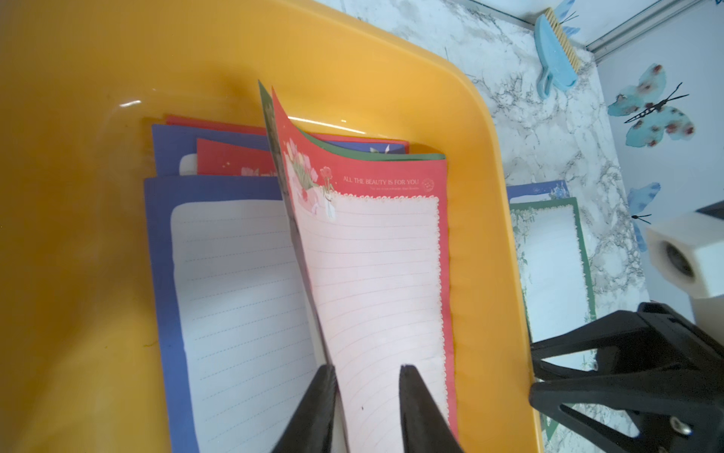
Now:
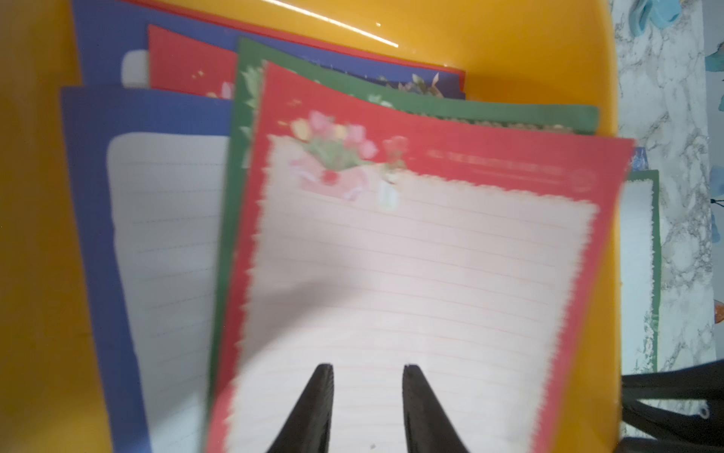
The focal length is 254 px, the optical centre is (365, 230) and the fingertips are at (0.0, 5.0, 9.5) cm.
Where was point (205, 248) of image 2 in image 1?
[231, 276]
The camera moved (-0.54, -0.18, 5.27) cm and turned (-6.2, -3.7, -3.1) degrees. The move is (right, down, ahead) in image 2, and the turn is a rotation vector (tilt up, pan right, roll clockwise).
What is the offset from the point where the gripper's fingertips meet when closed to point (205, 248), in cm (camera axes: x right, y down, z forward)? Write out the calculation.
In image 1: (231, 276)
Lens distortion: small
Without the rotation = (231, 276) rotated by (6.2, 3.7, 3.1) degrees = (251, 241)
Shift in x = 251 - 205 = 46 px
Pixels from centre = 251 - 365 = -114 px
Depth = (focal length * move right - pixels from centre * move ahead) / shift = (254 * (-0.54) - (-114) * 5.27) / 46 = (-137.16 - (-600.78)) / 46 = 463.62 / 46 = 10.1 cm
Right of the camera = (x - centre x) * depth / focal length = (205 - 365) * 10.1 / 254 = -6.4 cm
Down from the camera = (y - centre y) * depth / focal length = (248 - 230) * 10.1 / 254 = 0.7 cm
Offset = (right, down, depth) - fingertips = (-6.4, 0.7, 10.1) - (0.0, 5.0, 9.5) = (-6.4, -4.3, 0.6) cm
Between the fingers? no
